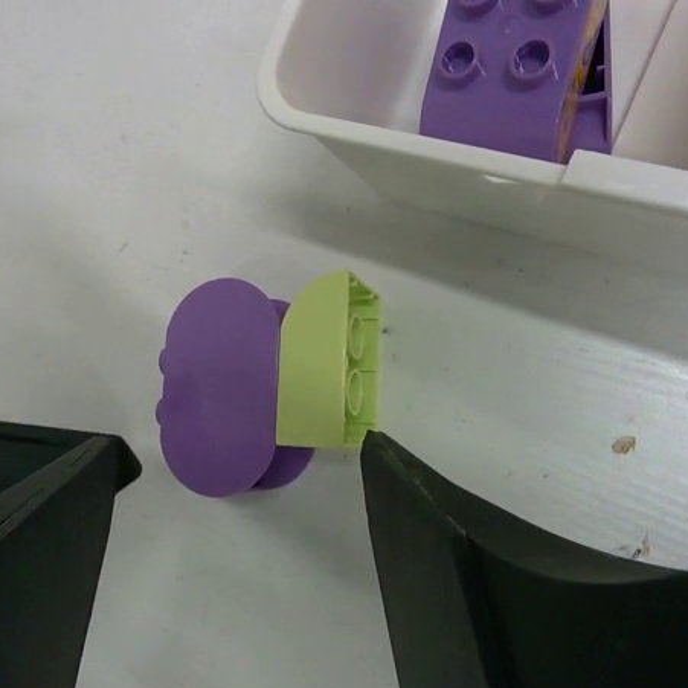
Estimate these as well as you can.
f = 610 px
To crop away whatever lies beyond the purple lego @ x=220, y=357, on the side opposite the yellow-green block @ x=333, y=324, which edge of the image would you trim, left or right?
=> left
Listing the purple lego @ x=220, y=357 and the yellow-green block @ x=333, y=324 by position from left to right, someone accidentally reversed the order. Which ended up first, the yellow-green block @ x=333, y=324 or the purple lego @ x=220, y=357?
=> the yellow-green block
